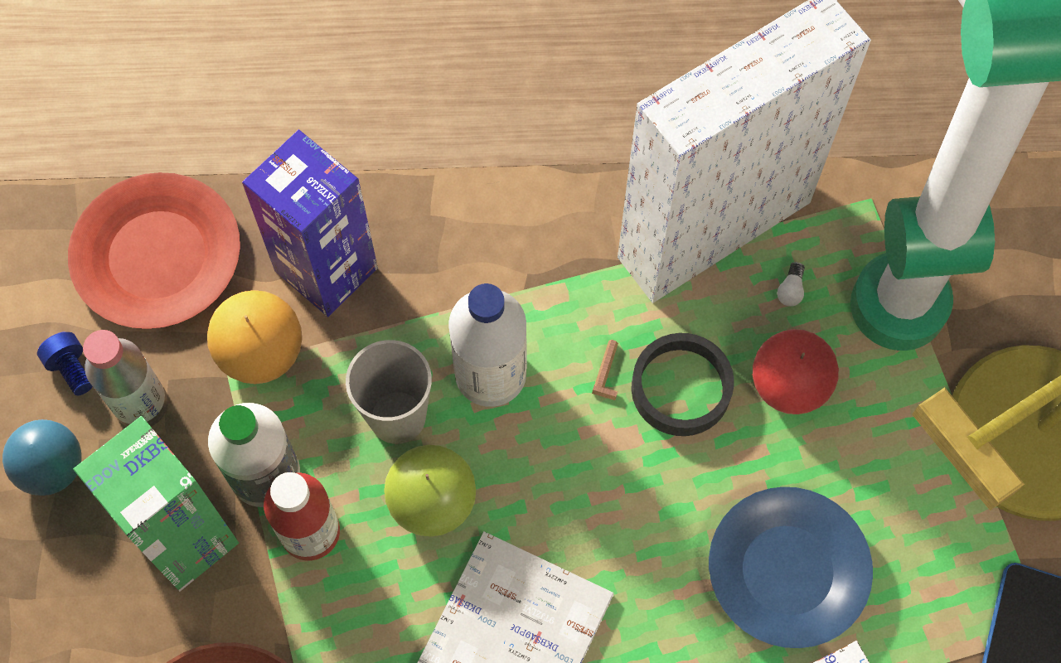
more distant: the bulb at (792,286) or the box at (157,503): bulb
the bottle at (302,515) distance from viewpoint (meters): 1.29
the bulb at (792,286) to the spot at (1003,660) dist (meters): 0.38
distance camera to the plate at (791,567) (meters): 1.38
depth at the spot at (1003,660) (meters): 1.35
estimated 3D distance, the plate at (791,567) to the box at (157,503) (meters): 0.55
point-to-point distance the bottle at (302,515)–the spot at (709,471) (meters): 0.37
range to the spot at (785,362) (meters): 1.38
